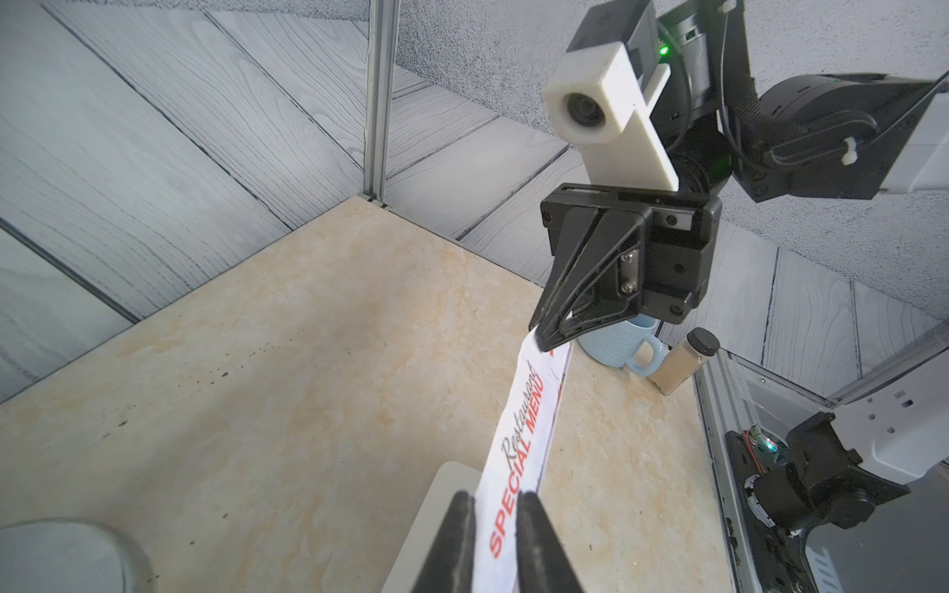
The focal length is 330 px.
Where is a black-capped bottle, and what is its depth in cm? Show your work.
Location: (680, 361)
Edge pixels: (656, 386), (711, 334)
Size in the image = √((711 - 656)² + (386 - 334)²) = 76 px
Physical size ≈ 10.8 cm
Depth = focal length × physical size / size in the image = 330 × 10.8 / 76 = 46.9 cm
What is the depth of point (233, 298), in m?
0.403
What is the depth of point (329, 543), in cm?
27.8
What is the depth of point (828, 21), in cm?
39.4
